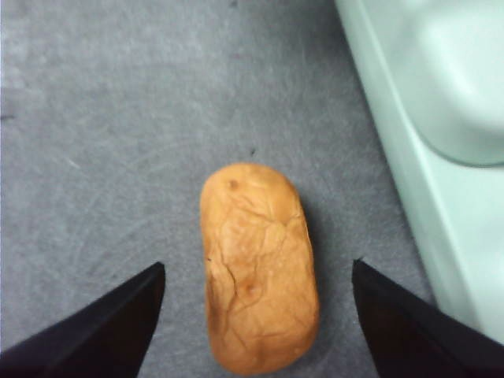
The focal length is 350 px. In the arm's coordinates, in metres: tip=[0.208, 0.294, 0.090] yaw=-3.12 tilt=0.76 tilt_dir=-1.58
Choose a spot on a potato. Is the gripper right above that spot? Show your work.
Potato: at (258, 267)
Spot straight below the gripper: (258, 281)
Error right in the picture ≈ 0.000 m
Error up in the picture ≈ 0.005 m
Picture right, in the arm's axes = (cos(yaw), sin(yaw)) = (cos(-3.12), sin(-3.12)) = (-1.000, -0.022)
Picture up, in the arm's axes = (-sin(yaw), cos(yaw)) = (0.022, -1.000)
Move = error right × picture right + error up × picture up = 0.000 × (-1.000, -0.022) + 0.005 × (0.022, -1.000) = (0.000, -0.005) m
Target = tip + move = (0.208, 0.294) + (0.000, -0.005) = (0.208, 0.289) m
Distance to move = √(0.000² + (-0.005)²) = 0.005 m
Lined up (within 0.02 m)? 0.005 < 0.02, so yes
